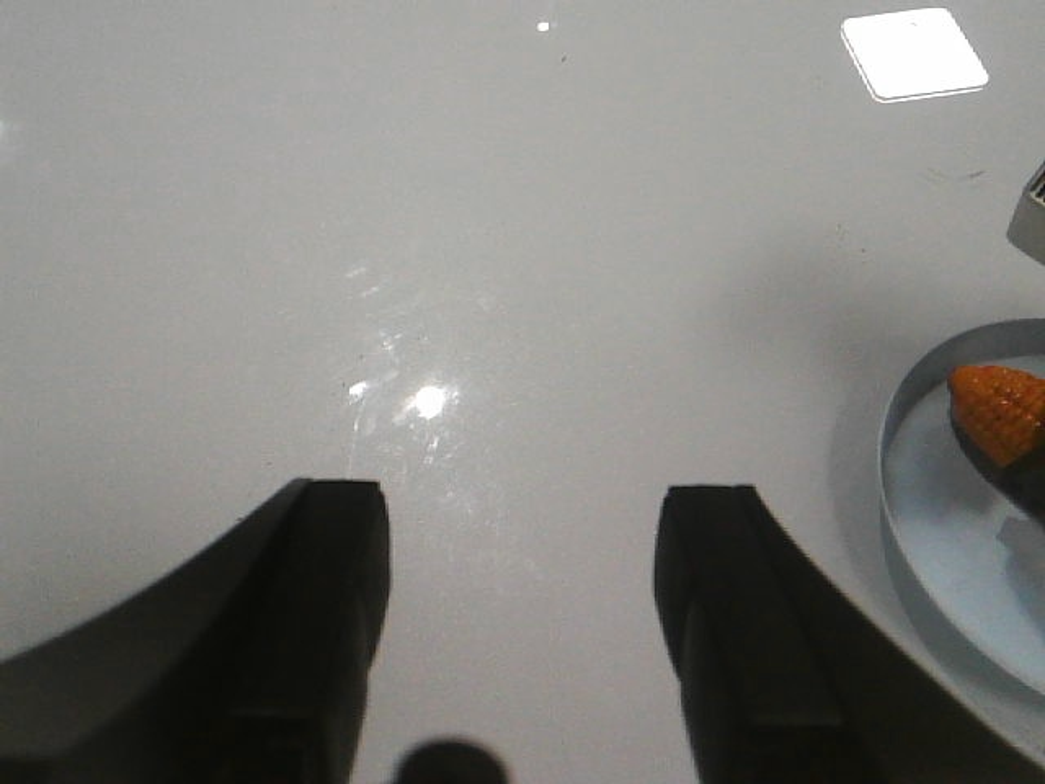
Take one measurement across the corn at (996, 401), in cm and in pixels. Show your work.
Real size ≈ 4.4 cm
Edges: (996, 366), (996, 464)
Apparent size = 464 - 366 = 98 px
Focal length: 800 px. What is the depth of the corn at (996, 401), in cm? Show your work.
Depth = focal length × real size / apparent size = 800 × 4.4 / 98 = 35.9 cm
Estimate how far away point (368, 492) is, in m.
0.113
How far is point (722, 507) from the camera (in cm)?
10.8
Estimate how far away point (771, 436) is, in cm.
38.8
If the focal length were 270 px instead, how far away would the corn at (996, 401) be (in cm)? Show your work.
Depth = focal length × real size / apparent size = 270 × 4.4 / 98 = 12.1 cm
